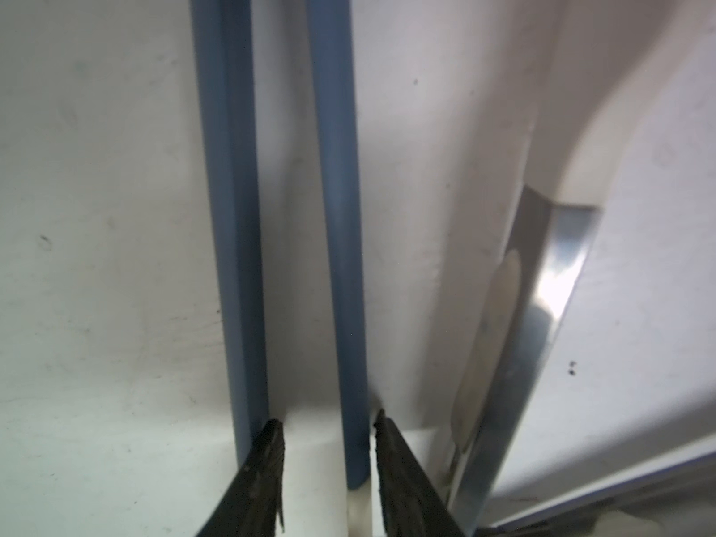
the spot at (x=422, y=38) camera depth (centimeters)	6
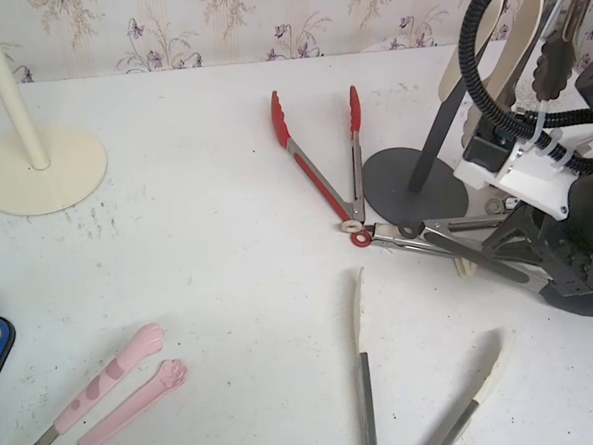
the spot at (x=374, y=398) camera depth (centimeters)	39
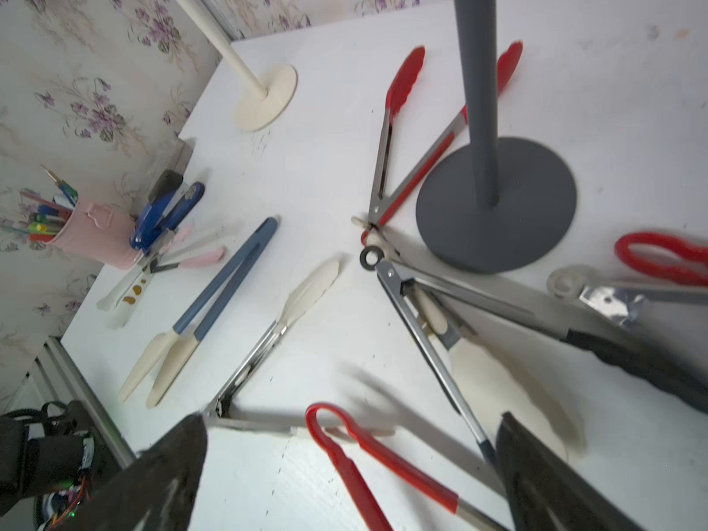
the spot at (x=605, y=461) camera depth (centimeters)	20
